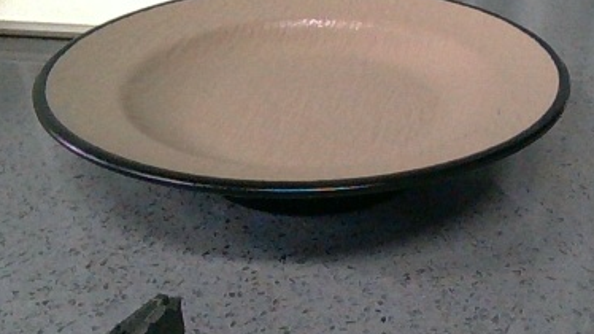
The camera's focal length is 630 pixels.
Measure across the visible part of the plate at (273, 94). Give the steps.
True size ≈ 20.1 cm
Opposite edges: (34, 97), (567, 97)
Apparent size = 567 − 34 = 533 px
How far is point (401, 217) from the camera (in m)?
0.257
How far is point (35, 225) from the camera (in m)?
0.250
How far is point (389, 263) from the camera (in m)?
0.231
